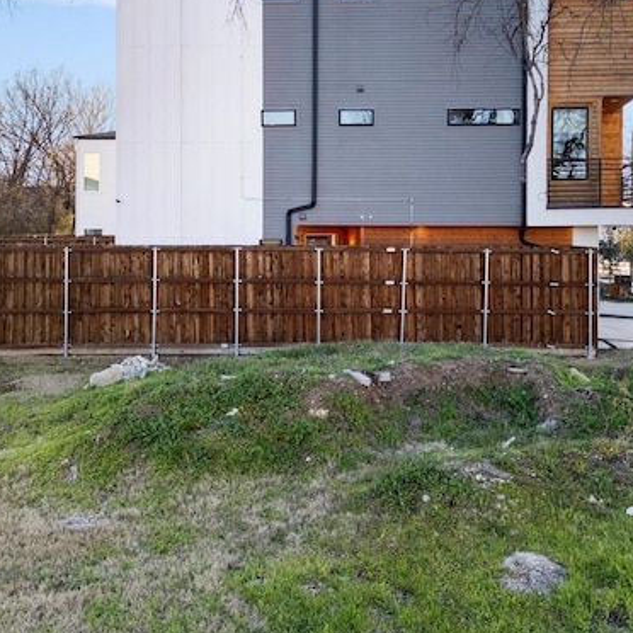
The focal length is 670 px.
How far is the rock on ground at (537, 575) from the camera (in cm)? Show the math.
Edges: (501, 569), (566, 574)
Real span ≈ 34.8 cm
Apparent span = √((566 - 501)² + (574 - 569)²) = 65 px
Distance from the camera = focal length · real span / apparent span = 670 · 34.8 / 65 = 358.7 cm
